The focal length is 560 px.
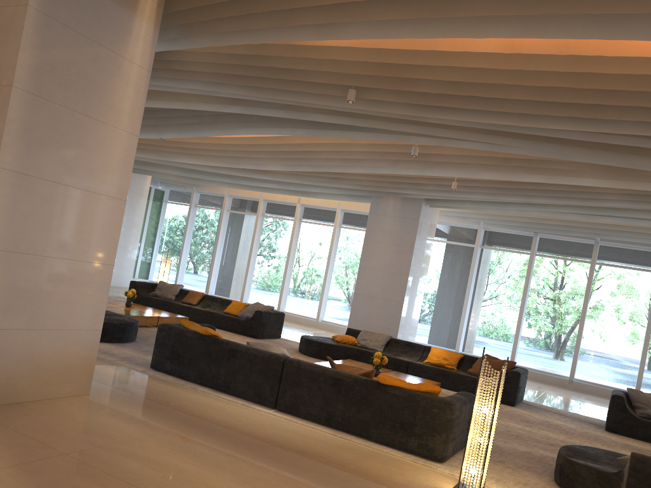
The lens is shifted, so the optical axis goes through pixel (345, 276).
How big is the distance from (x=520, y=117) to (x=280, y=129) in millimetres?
3862

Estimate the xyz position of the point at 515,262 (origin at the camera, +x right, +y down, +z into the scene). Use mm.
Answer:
(4258, -345, 14101)

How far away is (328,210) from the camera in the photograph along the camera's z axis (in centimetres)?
1660

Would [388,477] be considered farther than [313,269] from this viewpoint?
No

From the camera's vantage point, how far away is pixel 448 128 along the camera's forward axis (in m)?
6.96

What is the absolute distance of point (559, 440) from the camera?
7.23 metres

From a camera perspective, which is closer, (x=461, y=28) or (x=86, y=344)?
(x=461, y=28)

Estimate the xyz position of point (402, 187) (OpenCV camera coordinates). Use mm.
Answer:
(1176, -1830, 11618)

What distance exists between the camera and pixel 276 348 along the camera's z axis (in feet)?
21.2

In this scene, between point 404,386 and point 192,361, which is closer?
point 404,386

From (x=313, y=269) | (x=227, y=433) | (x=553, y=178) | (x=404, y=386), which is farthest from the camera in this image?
(x=313, y=269)

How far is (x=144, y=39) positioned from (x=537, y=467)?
5.66 meters

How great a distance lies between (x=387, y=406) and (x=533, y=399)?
19.1ft

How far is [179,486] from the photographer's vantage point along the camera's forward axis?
3.68 metres

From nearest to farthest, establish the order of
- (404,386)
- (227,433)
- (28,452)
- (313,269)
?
(28,452) < (227,433) < (404,386) < (313,269)

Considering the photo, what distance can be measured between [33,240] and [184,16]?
256 centimetres

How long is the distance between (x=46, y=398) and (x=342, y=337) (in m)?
6.29

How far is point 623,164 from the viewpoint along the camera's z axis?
686cm

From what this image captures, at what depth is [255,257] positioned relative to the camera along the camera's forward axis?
1758 centimetres

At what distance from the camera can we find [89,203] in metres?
5.02

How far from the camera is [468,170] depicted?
906 cm

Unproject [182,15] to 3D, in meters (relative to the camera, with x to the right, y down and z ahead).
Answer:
(-1.58, -2.53, 5.46)

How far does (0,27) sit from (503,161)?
6526 mm
